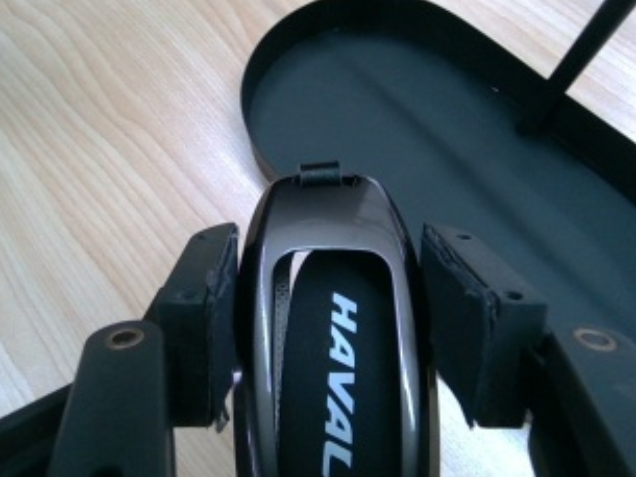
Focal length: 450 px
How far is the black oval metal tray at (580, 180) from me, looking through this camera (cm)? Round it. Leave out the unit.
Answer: 28
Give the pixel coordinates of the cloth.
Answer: not visible
